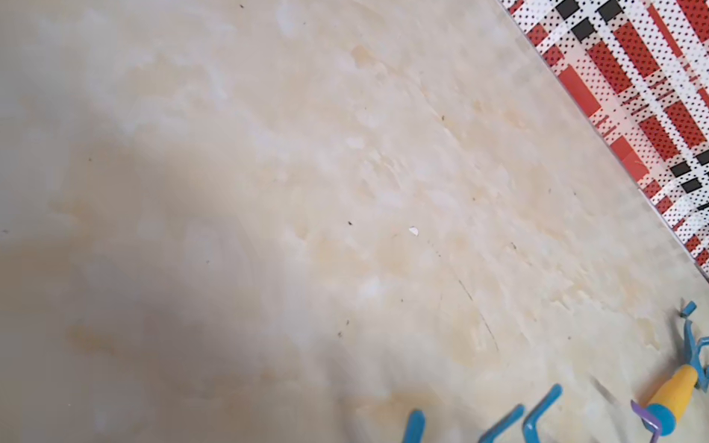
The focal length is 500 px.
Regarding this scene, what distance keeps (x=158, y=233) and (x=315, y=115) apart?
10.9cm

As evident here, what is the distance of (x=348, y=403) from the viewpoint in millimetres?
222

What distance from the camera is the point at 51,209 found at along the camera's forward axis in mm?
188

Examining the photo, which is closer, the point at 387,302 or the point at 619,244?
the point at 387,302

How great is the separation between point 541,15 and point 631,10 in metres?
0.097

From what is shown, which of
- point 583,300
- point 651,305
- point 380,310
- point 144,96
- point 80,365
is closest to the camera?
point 80,365

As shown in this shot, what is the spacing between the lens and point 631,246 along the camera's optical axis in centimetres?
48.8

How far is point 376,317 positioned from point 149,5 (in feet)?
0.548

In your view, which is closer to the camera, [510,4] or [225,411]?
[225,411]

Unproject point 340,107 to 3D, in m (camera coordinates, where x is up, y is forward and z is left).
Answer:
(0.061, 0.297, 0.005)

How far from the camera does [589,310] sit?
1.262 feet

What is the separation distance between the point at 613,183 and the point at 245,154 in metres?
0.439

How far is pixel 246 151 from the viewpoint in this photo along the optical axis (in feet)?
0.805

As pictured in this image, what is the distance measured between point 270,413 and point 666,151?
617mm

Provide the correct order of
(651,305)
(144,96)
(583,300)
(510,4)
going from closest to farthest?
(144,96) → (583,300) → (651,305) → (510,4)

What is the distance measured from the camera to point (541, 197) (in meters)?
0.406

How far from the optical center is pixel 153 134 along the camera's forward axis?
0.725 ft

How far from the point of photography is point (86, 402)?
0.170 metres

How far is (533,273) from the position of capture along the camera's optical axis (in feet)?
1.160

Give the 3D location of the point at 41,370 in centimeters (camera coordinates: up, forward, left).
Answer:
(-4.3, 16.7, 9.2)

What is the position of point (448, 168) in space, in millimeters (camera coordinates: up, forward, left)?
(34, 340, -67)

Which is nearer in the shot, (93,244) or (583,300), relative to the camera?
(93,244)

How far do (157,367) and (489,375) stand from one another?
180 millimetres
